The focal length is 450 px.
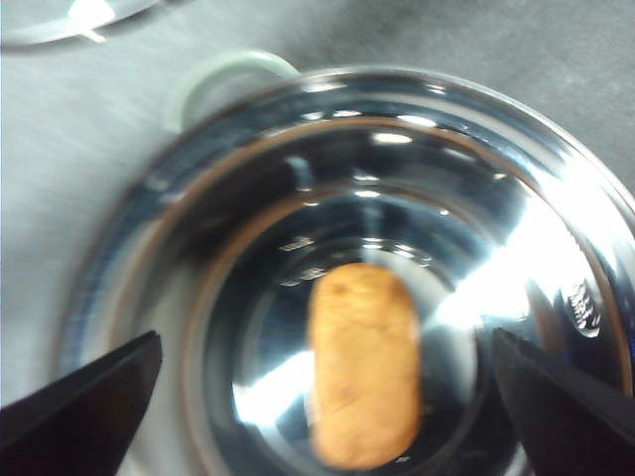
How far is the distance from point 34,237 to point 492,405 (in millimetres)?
341

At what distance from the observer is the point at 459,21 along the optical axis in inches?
13.36

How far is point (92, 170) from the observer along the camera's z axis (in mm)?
355

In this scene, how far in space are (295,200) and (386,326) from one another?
0.080 m

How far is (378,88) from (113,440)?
152mm

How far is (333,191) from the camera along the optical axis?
0.759 feet

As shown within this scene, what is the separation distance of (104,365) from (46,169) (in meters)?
0.336

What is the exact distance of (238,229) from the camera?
228 mm

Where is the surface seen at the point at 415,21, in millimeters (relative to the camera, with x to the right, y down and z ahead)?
(68, -165, 346)

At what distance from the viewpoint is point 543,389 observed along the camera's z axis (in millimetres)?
88

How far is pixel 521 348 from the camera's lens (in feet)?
0.321

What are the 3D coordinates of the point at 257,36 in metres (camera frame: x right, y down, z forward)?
(-0.056, -0.163, 0.366)

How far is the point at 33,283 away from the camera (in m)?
0.336

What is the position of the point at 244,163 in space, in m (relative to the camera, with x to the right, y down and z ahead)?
(-0.036, -0.033, 0.199)

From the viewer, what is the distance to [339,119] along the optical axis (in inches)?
7.54

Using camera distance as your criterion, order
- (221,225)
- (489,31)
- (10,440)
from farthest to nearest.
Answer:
(489,31), (221,225), (10,440)

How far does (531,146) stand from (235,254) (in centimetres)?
14.8

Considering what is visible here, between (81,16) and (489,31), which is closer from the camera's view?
(489,31)

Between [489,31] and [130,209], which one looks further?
[489,31]

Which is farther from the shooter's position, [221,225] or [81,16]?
[81,16]

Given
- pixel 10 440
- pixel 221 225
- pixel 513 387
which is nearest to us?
pixel 10 440

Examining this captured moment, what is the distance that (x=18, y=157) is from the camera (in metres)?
0.370

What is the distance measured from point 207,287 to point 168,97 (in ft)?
0.659
